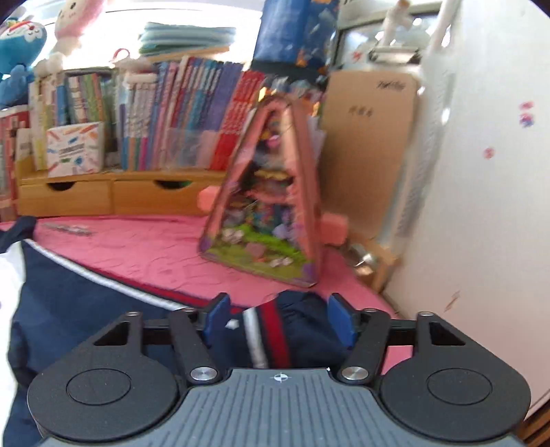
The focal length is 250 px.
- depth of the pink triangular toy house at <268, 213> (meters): 0.342
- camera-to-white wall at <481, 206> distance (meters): 0.228
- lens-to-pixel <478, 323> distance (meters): 0.222
